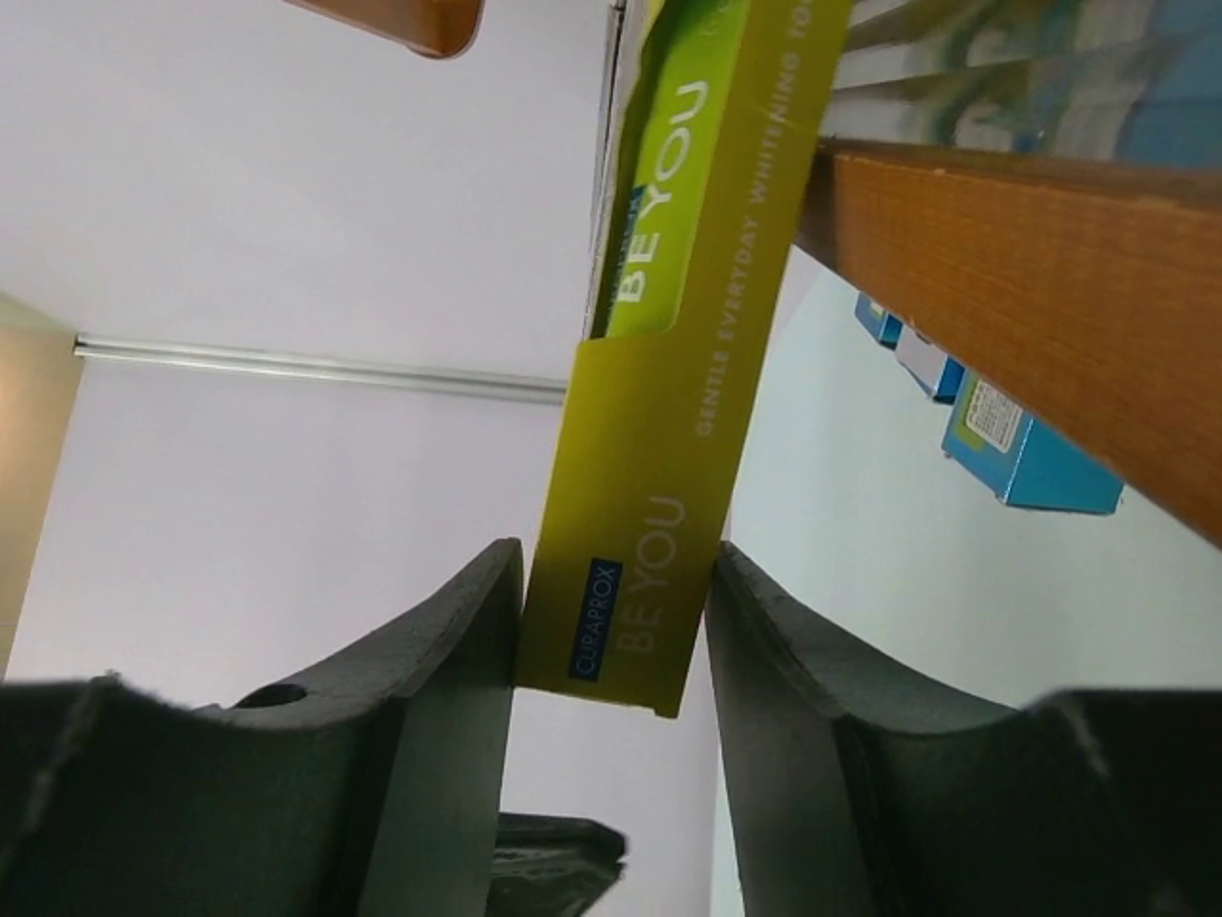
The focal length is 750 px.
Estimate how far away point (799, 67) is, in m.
0.107
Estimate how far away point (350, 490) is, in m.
1.034
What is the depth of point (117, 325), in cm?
97.5
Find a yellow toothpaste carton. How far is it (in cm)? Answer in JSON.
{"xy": [722, 113], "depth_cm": 10.9}
